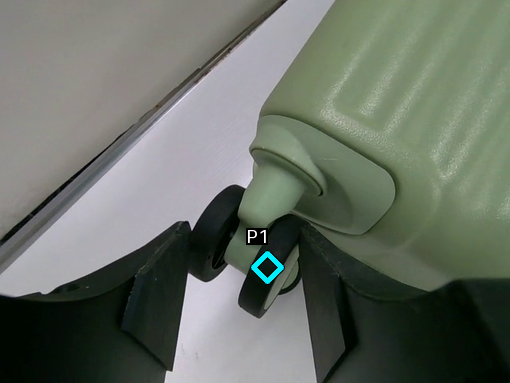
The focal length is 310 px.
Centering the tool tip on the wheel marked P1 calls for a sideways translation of 0.4 inches to the right.
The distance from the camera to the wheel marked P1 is 5.4 inches.
